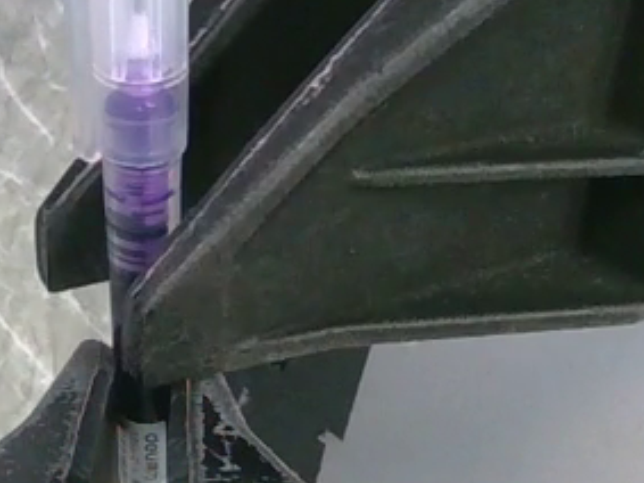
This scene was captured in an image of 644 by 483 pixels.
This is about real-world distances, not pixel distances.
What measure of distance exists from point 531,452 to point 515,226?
18.55 inches

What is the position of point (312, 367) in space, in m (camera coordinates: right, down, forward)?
(-0.006, 0.066, 0.520)

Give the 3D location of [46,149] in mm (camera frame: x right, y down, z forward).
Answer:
(-141, -47, 490)

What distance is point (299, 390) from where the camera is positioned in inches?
19.96

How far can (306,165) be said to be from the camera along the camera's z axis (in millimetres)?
118

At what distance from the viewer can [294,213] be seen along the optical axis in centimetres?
12.0

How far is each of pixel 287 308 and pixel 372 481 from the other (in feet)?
1.310

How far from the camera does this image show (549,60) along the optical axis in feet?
0.437

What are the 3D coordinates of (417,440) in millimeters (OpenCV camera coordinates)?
(49, 107, 540)

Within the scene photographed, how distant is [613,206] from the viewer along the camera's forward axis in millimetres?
148

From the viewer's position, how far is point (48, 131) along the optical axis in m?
0.495

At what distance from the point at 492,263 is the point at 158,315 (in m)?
0.052

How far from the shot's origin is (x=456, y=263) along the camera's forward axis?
140 millimetres

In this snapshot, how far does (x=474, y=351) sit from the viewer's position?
599mm

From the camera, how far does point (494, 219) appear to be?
0.141m

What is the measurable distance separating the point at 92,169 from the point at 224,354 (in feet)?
0.106
